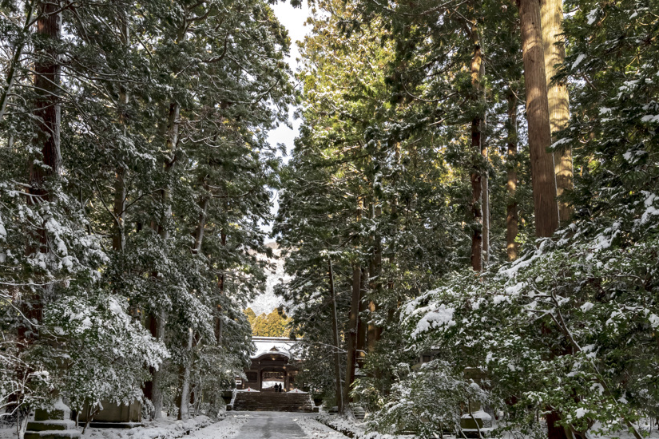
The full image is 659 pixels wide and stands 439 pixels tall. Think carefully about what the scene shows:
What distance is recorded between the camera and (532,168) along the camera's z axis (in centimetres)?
923

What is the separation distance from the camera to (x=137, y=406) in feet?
43.9

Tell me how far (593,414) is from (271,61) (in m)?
12.9

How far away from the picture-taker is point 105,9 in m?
10.5

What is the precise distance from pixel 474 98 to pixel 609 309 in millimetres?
7764

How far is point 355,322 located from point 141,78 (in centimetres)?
1394

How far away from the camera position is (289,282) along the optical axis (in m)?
26.0

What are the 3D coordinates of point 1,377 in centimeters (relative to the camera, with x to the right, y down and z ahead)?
(-507, 244, 745)

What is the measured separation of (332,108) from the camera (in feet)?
70.5

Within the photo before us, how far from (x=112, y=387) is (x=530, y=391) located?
7115 mm

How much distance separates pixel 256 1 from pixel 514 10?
24.3 feet

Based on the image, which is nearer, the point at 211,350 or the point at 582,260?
the point at 582,260

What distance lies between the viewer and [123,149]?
9801 millimetres

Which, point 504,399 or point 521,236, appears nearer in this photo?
point 504,399

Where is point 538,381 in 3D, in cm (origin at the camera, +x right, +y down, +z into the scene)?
(245, 191, 604)

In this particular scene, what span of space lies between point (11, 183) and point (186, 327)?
5.37 m

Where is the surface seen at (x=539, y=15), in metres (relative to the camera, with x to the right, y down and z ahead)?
(3.98, -3.88, 9.65)

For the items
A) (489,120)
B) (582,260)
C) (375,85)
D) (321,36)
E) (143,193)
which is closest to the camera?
(582,260)

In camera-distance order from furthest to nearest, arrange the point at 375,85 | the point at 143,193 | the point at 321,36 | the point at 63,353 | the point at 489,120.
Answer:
the point at 321,36, the point at 375,85, the point at 489,120, the point at 143,193, the point at 63,353

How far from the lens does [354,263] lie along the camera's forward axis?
67.7 ft

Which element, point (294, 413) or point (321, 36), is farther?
point (294, 413)

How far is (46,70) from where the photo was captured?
1072 cm

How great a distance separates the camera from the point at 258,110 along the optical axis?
17171 millimetres
